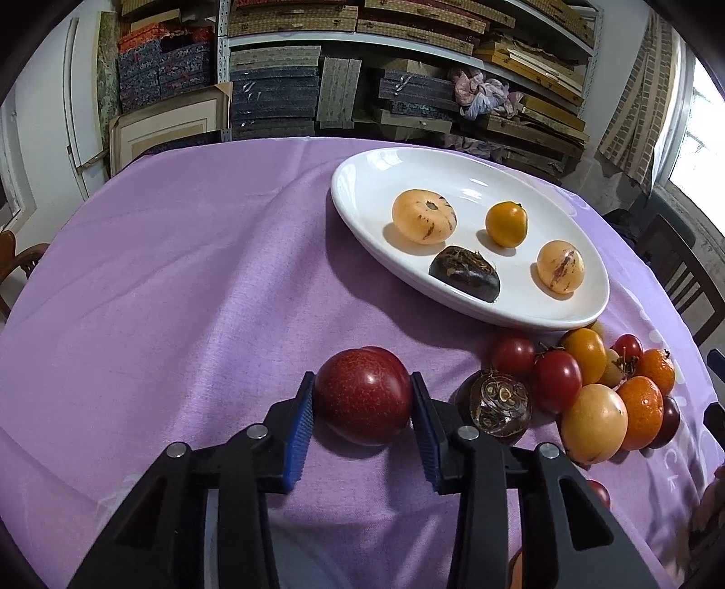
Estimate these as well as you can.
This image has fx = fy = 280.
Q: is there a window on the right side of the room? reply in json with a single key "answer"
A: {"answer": "yes"}
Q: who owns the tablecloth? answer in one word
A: unknown
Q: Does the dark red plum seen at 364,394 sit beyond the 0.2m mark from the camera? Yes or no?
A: No
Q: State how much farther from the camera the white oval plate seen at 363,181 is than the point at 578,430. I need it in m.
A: About 0.127m
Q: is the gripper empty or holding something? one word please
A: holding
